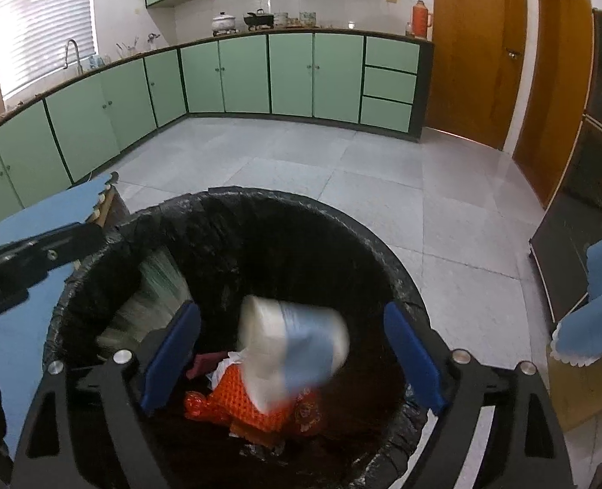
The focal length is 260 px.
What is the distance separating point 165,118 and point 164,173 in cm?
92.5

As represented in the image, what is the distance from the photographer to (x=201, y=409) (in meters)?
0.28

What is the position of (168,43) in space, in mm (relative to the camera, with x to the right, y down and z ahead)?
(-1408, -2139, 1926)

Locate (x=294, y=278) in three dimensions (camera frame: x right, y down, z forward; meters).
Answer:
(-0.008, 0.041, 0.321)

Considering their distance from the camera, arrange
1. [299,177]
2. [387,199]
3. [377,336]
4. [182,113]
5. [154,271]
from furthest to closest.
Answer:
1. [182,113]
2. [299,177]
3. [387,199]
4. [154,271]
5. [377,336]

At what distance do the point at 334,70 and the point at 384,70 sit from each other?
1.116ft

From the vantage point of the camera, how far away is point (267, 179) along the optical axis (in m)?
1.28

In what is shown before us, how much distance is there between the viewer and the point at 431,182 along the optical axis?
1290 millimetres

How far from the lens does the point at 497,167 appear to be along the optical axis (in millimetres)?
1505

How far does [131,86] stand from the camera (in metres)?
1.43

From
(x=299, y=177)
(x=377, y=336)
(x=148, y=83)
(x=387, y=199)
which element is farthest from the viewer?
(x=148, y=83)

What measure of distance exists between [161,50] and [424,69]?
2039 mm

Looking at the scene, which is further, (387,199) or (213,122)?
(213,122)

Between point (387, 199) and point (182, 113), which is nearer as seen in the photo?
point (387, 199)

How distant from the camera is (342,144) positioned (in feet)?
5.20

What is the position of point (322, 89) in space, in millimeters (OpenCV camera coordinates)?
(162, -1094, 1635)

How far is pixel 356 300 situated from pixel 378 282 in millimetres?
40

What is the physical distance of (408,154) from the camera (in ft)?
4.96

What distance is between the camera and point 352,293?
0.807 ft

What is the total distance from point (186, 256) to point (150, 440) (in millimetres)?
258

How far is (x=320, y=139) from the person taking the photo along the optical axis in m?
1.64

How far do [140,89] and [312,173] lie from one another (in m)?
1.58

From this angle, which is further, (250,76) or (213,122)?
(213,122)
